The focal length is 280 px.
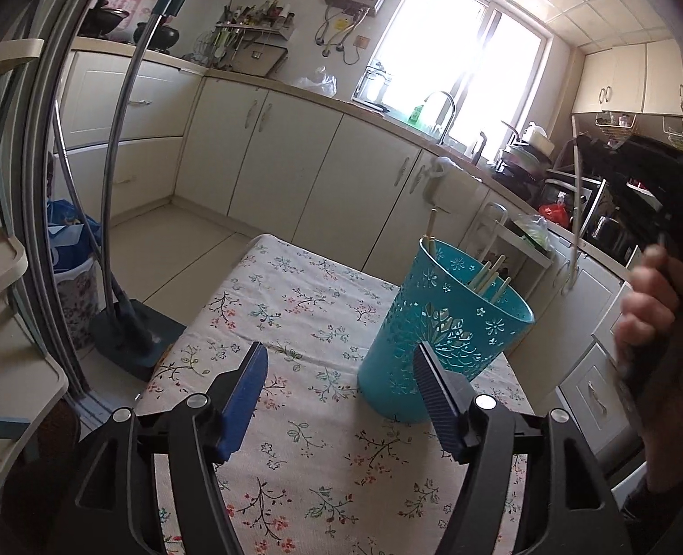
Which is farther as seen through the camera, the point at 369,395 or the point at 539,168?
the point at 539,168

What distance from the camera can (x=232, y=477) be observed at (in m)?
0.14

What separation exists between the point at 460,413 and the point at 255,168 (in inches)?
52.71

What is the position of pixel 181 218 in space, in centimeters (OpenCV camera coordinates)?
(-83.9, -30.9, 125.4)

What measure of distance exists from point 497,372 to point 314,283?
34.9 cm

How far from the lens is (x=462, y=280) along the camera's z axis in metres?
0.30

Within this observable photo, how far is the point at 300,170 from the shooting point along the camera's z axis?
1191 millimetres

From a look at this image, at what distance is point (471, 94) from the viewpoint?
141.0 centimetres

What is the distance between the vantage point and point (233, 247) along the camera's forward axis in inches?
49.42

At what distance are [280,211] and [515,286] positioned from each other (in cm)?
124.2

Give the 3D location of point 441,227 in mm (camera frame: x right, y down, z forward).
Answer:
(471, -234, 1227)

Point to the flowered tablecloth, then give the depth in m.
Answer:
(260,299), 0.333 m

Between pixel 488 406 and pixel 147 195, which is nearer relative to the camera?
pixel 488 406

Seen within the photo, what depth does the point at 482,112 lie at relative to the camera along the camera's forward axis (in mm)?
1454

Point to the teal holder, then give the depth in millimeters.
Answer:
[448, 317], 195 millimeters

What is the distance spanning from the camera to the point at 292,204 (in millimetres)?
1268

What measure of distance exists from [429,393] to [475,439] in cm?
3.1

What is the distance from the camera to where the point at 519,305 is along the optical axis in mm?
242
